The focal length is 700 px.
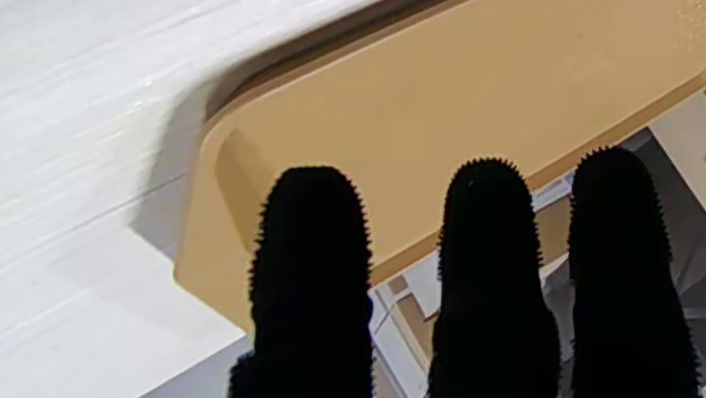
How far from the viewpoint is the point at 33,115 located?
191mm

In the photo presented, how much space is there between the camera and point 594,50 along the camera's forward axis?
312 mm

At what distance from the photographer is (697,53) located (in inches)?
15.50

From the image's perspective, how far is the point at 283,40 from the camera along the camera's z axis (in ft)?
0.684

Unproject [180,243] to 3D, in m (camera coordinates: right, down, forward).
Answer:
(-0.050, 0.013, 0.236)

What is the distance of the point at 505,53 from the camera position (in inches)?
10.71

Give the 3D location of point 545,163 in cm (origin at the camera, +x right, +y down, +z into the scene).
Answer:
(12.1, -2.2, 42.3)

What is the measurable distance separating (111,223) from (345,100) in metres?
0.083

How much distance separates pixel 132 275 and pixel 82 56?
0.396 feet

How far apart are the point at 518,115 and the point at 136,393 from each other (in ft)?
0.782

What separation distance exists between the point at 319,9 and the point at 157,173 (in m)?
0.074

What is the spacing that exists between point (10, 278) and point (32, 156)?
0.199 ft

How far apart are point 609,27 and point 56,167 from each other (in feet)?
0.723

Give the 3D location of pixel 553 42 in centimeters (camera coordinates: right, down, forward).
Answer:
(8.5, -6.7, 28.5)

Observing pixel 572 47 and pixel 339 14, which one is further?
pixel 572 47

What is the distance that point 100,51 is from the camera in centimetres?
18.1

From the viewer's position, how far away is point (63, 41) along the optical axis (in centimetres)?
17.4

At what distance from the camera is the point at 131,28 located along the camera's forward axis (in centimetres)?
18.0

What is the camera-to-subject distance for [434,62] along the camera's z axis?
25.1 centimetres
